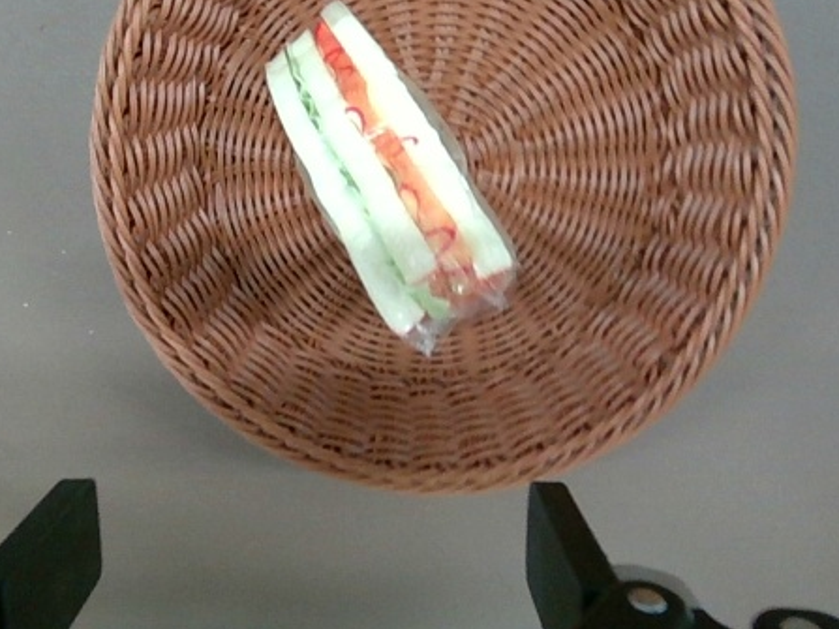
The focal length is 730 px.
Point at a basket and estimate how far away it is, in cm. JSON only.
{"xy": [650, 344], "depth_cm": 33.2}
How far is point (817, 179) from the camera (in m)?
0.353
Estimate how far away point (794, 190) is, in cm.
35.4
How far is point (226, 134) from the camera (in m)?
0.344
